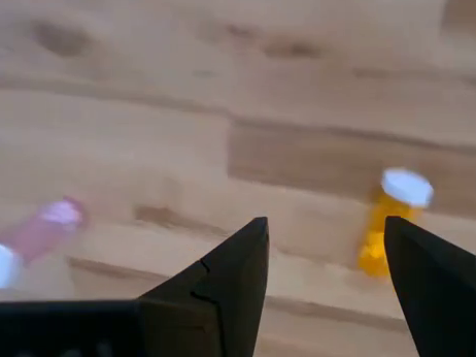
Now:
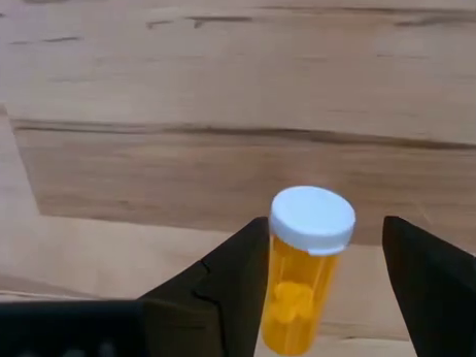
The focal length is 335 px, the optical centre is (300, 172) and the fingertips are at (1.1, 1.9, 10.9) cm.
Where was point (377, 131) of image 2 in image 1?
[453, 141]
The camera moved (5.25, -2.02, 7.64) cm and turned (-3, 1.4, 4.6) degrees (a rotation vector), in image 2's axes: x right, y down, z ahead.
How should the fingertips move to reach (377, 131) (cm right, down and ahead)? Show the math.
Match in image 1: (453, 141)
Lens distortion: small
Without the rotation = (453, 141) rotated by (3, -1.4, -4.6) degrees = (441, 112)
Disparity in x = 441 − 377 = 64 px
Pixels from centre = 441 − 300 = 141 px
Depth = (focal length × move right − pixels from centre × move ahead) / disparity = (335 × 5.25 − 141 × 7.64) / 64 = (1758.75 − 1077.24) / 64 = 681.51 / 64 = 10.6 cm
Right of the camera = (x − centre x) × depth / focal length = (377 − 300) × 10.6 / 335 = 2.4 cm
Down from the camera = (y − centre y) × depth / focal length = (131 − 172) × 10.6 / 335 = -1.3 cm
From the fingertips = (right, down, depth) − fingertips = (2.4, -1.3, 10.6) − (1.1, 1.9, 10.9) = (1.3, -3.2, -0.3) cm
Is that point where the fingertips would close? no
